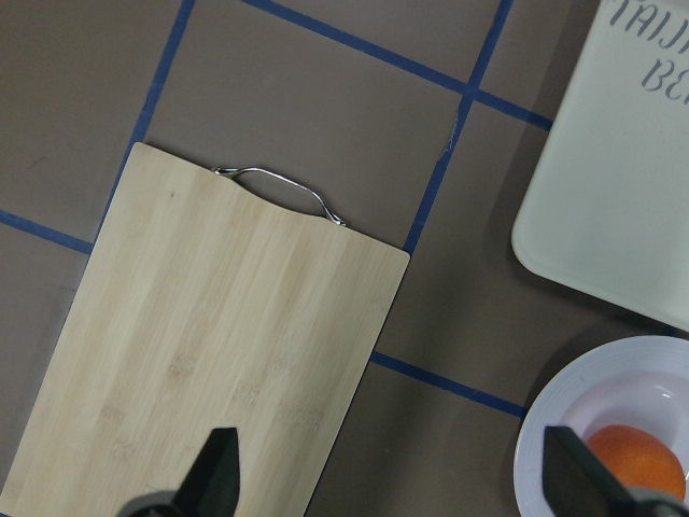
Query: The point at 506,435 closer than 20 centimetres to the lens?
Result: No.
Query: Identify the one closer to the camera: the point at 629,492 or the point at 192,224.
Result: point at 629,492
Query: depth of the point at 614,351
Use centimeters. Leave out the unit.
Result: 40.3
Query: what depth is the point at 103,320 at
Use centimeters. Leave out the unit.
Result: 41.0
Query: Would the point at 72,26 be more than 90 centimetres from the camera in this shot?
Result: No.
